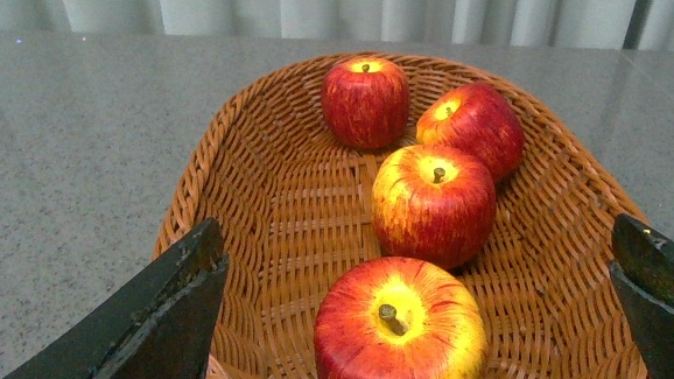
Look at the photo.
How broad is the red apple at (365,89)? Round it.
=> 7 cm
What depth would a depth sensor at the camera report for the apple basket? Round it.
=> 34 cm
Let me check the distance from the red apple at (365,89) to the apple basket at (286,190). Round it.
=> 9 cm
